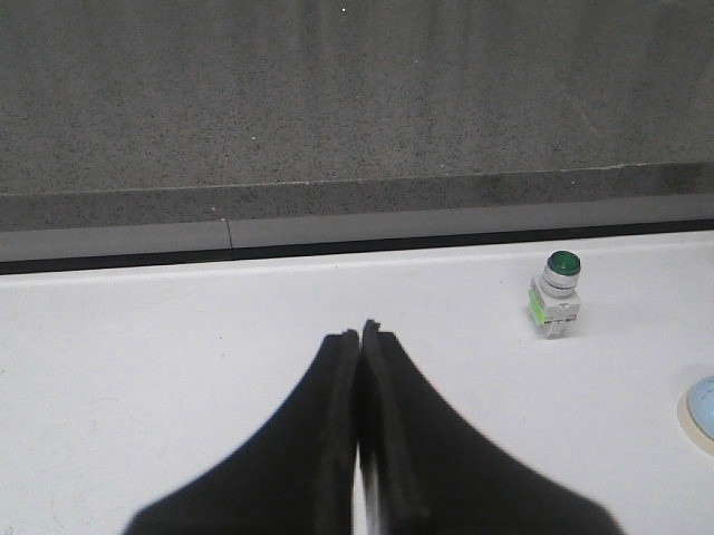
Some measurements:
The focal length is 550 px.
the spot at (378,79) depth (centimeters): 65
the spot at (324,214) ↔ the spot at (578,110) distance (centimeters): 30
the spot at (661,360)–the spot at (378,79) distance (centimeters): 41
measured distance the spot at (291,175) to the spot at (434,454) (centimeters): 44
farther from lens, the spot at (434,454) or the spot at (324,214): spot at (324,214)
camera proximity the spot at (291,175) vs the spot at (578,110): spot at (291,175)
